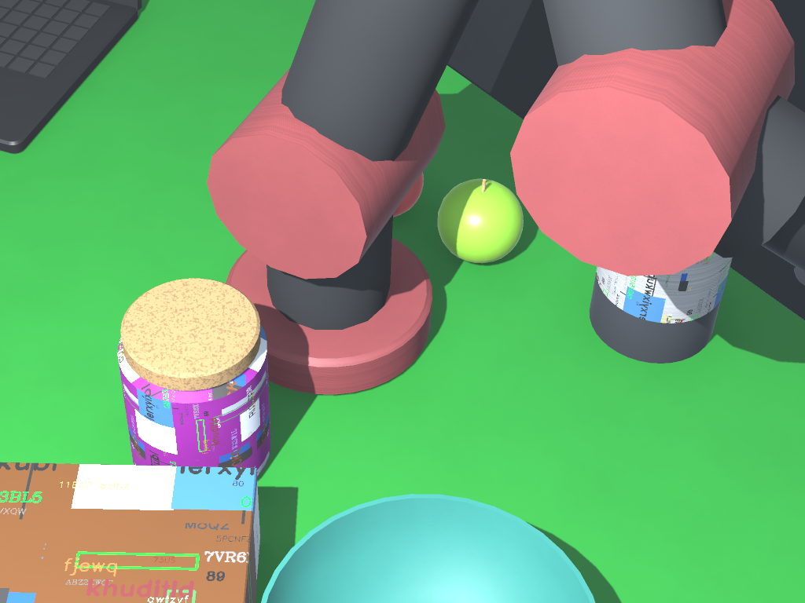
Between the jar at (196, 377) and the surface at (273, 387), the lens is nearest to the jar at (196, 377).
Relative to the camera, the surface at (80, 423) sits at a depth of 98 centimetres.
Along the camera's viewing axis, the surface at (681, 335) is 102 centimetres out.
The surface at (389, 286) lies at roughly 102 centimetres from the camera.
